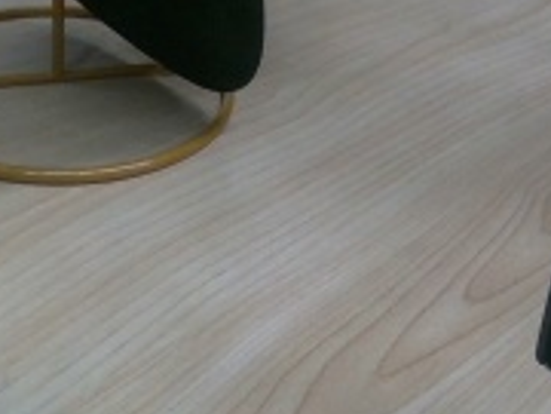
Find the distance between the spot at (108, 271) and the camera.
20.7 cm
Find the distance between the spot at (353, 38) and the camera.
39.0 cm
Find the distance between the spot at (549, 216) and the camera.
27.9 cm
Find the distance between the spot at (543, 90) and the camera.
37.4 cm
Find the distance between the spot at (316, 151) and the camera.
28.6 cm
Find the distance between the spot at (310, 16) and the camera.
40.6 cm
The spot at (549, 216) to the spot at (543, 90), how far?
11.9 cm
